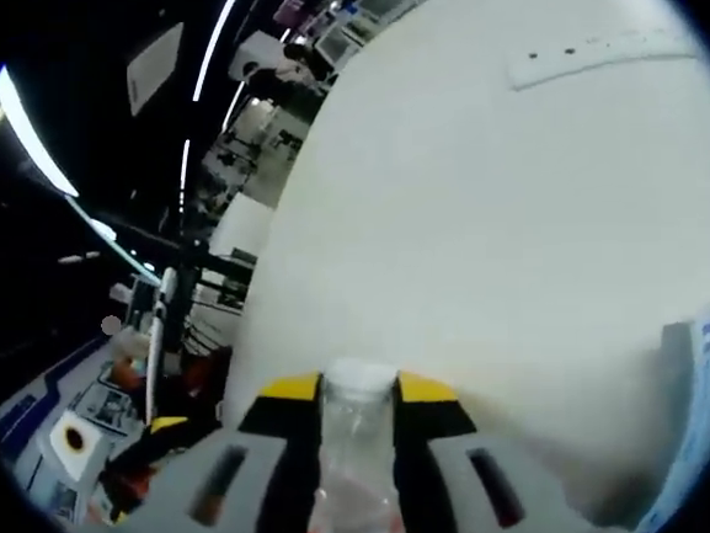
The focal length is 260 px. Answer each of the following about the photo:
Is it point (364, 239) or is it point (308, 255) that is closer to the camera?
point (364, 239)

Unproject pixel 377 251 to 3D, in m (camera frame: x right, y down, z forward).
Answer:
(0.016, -0.011, 0.190)

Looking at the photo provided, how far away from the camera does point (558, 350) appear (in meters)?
0.07

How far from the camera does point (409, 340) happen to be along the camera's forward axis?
13.9 cm

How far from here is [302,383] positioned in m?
0.10

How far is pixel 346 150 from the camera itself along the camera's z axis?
313mm

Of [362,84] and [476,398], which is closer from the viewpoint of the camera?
[476,398]

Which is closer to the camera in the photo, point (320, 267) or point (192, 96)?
point (320, 267)

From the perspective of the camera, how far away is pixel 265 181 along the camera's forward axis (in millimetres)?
4825

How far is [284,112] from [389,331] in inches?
159.58

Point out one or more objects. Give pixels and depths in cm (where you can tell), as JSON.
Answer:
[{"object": "power strip", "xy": [602, 52]}, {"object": "bottle", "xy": [356, 449], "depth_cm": 13.3}]

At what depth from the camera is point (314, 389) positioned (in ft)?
0.30

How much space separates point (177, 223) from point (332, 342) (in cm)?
567.3

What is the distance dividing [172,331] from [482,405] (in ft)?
1.38

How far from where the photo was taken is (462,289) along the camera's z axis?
0.12 m

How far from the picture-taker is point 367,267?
19.2cm

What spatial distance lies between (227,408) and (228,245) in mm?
1417

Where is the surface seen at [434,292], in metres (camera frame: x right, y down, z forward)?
(0.044, 0.014, 0.137)
